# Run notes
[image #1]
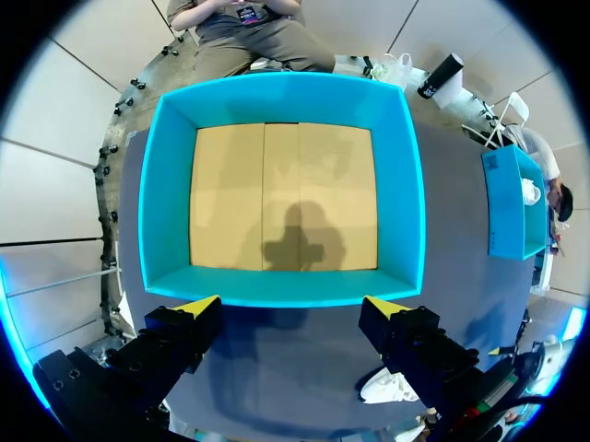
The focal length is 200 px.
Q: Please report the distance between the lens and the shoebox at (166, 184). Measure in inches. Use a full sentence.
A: The distance between the camera and the shoebox at (166, 184) comes out to 10.2 inches.
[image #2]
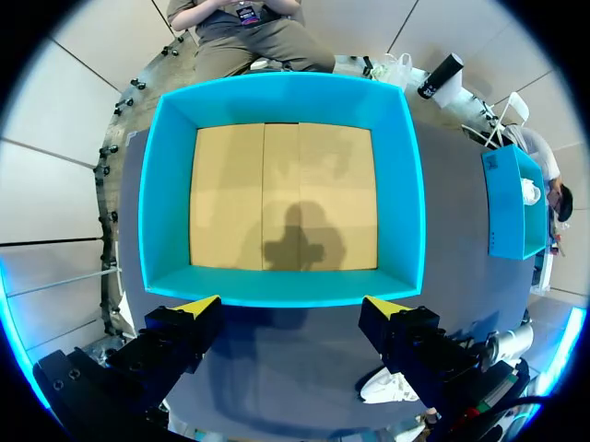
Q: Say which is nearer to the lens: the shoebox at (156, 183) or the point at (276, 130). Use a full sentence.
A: In the comparison between the shoebox at (156, 183) and the point at (276, 130), the closer to the camera is the shoebox at (156, 183).
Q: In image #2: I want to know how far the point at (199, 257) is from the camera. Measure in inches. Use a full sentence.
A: Relative to the camera, the point at (199, 257) sits at a depth of 13.3 inches.
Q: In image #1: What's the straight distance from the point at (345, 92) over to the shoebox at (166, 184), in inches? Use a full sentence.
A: The vector from the point at (345, 92) to the shoebox at (166, 184) has a length of 12.3 inches.
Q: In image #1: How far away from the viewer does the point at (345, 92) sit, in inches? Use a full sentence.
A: The z-distance from the camera to the point at (345, 92) is 9.3 inches.
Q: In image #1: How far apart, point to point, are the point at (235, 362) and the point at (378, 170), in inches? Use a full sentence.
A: As the crow flies, the point at (235, 362) to the point at (378, 170) is 19.5 inches.
